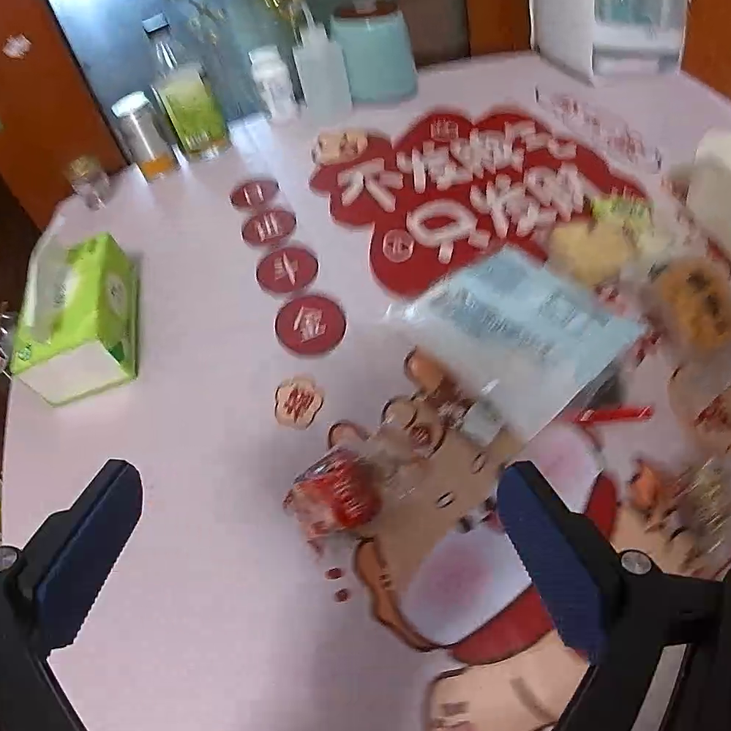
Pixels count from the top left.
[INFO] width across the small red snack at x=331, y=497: 5.3 cm.
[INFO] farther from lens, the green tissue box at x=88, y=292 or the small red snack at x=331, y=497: The green tissue box.
